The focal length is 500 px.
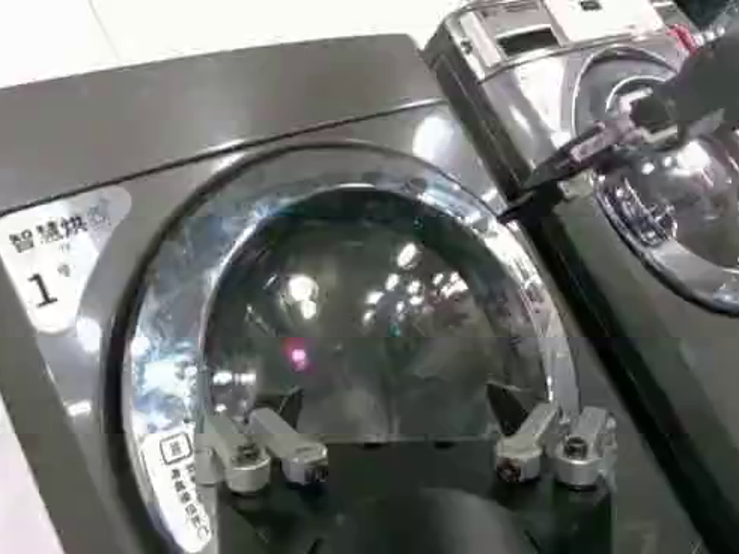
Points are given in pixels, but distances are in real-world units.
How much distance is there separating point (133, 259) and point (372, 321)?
273mm

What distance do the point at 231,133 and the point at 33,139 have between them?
20.3cm

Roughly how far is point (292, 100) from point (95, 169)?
0.860ft

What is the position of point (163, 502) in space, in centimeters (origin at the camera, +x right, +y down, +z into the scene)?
(-18.0, 19.6, 43.2)

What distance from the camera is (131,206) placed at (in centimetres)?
52.4

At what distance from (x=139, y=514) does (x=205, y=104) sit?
1.478ft

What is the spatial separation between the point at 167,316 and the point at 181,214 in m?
0.115

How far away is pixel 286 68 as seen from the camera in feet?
2.231

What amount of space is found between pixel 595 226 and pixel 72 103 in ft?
2.456

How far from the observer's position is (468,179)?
757mm

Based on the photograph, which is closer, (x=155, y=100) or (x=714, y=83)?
(x=714, y=83)

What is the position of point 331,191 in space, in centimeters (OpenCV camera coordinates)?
(-4.4, -10.0, 58.6)

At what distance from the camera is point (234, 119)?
24.01 inches

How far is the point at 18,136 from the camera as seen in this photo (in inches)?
19.99

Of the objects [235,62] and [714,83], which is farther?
[235,62]

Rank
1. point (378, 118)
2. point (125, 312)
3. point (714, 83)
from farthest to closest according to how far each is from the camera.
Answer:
point (378, 118) → point (125, 312) → point (714, 83)

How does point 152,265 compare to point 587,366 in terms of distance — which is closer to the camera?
point 152,265

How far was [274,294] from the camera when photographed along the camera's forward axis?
57.9 centimetres

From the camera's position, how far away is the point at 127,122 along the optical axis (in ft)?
1.821

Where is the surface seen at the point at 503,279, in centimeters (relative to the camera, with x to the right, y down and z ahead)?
(16.8, 0.3, 62.0)

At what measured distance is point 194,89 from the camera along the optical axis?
605 mm

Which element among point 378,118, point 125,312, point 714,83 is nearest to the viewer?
point 714,83

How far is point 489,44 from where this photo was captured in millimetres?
887
